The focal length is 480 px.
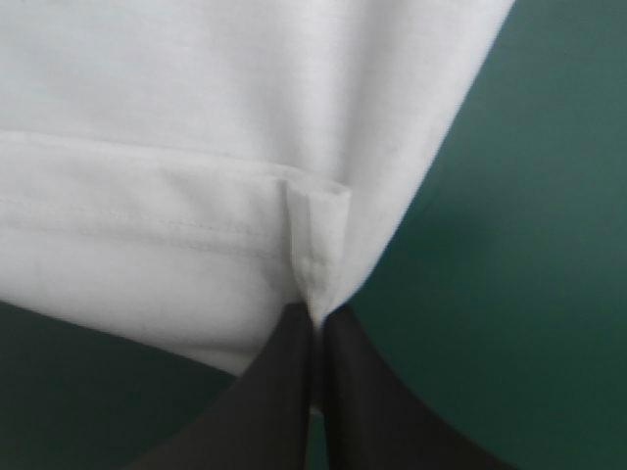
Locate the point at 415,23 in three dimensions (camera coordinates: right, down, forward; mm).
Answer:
(25, -45, 116)

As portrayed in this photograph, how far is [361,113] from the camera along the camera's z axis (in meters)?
0.122

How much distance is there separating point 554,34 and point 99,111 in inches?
4.66

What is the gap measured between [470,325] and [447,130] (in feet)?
0.190

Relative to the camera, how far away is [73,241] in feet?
0.431

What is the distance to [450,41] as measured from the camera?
118mm

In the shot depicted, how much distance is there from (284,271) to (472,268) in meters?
0.054

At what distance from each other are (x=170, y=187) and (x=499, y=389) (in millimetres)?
111

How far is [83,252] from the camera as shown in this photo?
131mm

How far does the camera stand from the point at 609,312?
0.454 ft

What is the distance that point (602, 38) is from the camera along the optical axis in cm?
12.5

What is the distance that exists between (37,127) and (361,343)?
0.329 ft

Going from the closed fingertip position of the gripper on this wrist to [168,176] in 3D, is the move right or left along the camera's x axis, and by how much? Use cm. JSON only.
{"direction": "left", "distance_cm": 3.9}

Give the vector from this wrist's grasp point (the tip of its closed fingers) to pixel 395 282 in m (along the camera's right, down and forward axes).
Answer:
(0.022, -0.012, 0.017)

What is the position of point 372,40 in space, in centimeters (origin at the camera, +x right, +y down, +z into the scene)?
(1.5, -4.2, 12.0)

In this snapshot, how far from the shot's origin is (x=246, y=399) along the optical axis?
77mm

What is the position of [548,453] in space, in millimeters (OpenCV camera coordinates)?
(72, 74, 149)

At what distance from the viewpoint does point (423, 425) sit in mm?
70

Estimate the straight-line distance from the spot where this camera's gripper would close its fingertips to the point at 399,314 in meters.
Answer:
0.030

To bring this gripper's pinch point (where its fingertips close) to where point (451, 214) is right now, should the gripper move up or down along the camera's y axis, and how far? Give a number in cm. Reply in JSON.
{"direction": "up", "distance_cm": 3.1}

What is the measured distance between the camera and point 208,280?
0.130 metres

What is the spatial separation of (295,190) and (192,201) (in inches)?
1.07
